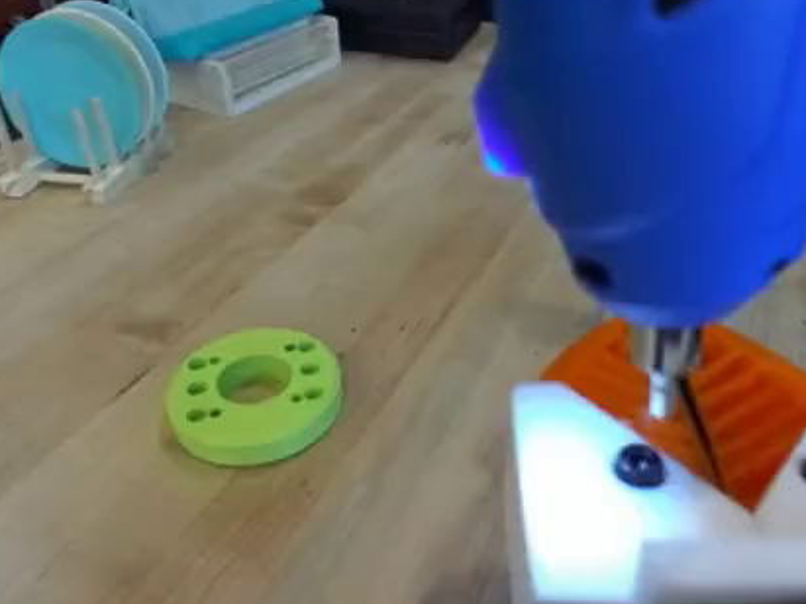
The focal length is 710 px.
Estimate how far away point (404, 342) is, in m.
0.440
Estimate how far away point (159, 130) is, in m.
0.632
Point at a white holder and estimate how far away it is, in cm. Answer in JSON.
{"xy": [114, 171], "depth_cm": 57.0}
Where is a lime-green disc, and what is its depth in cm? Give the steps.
Location: (253, 397)
Opposite edges: (167, 398), (342, 398)
Apparent span = 342 − 167 = 175 px
Physical span ≈ 8.9 cm
Depth = focal length × physical span / apparent span = 710 × 8.9 / 175 = 36.1 cm
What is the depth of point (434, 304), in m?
0.472
